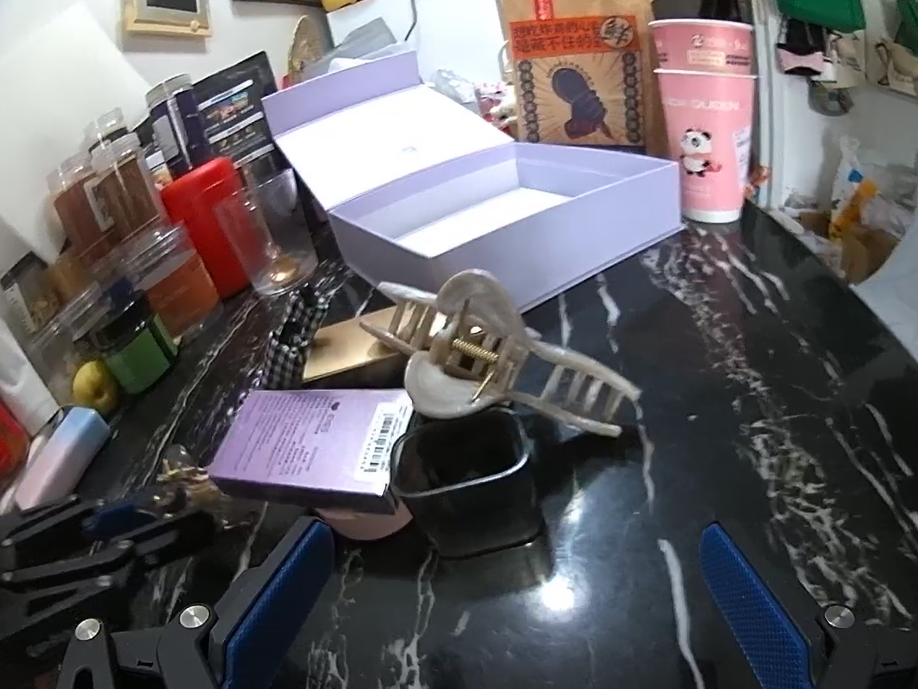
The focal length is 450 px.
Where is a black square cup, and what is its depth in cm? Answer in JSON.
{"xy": [436, 471], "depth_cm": 16.0}
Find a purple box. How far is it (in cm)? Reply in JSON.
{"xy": [303, 448], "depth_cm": 15.7}
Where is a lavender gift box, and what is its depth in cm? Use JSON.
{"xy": [427, 194], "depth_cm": 41.6}
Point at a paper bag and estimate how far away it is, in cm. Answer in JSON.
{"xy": [584, 59], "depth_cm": 35.2}
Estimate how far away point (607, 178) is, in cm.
36.9
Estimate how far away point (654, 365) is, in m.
0.218
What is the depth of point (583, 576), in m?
0.144
